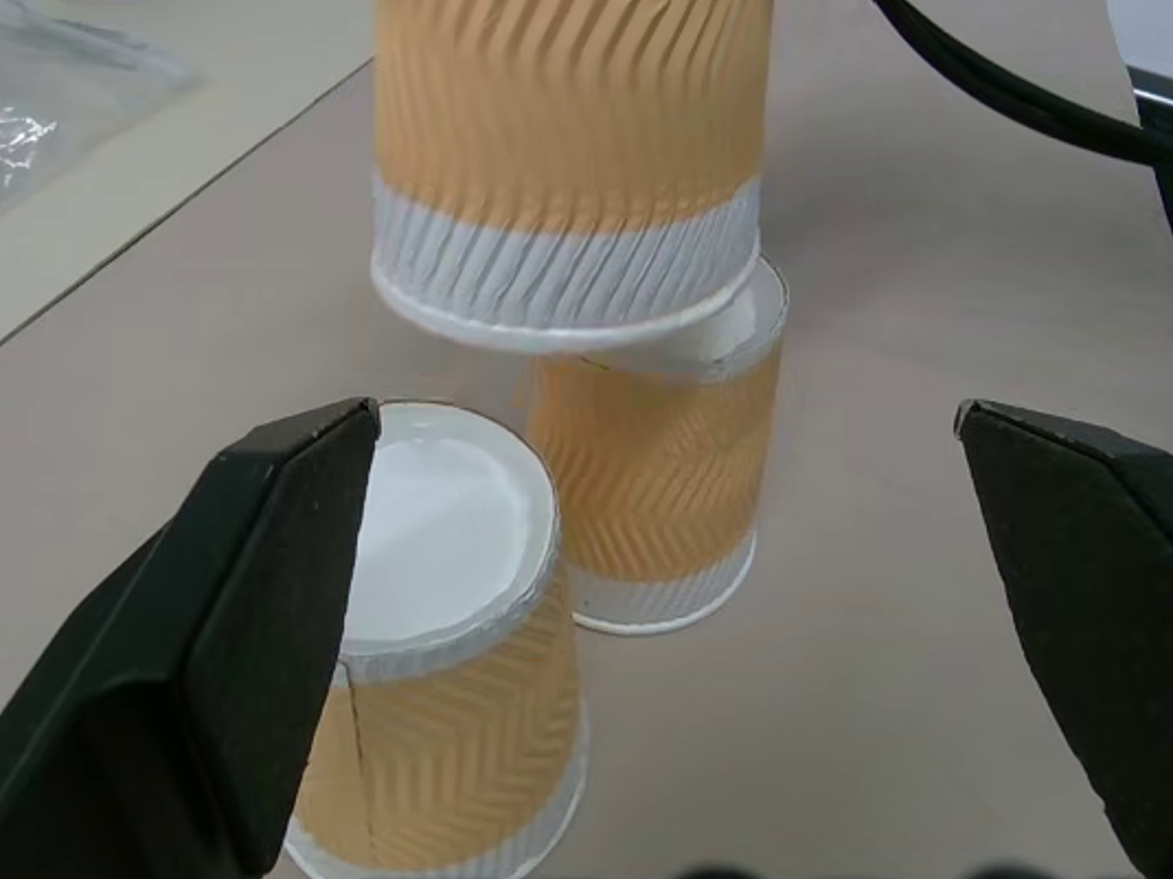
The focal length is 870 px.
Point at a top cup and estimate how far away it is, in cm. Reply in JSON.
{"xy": [573, 64], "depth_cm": 12.0}
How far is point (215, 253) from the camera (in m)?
0.32
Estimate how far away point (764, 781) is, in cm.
19.1
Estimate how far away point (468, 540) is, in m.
0.14
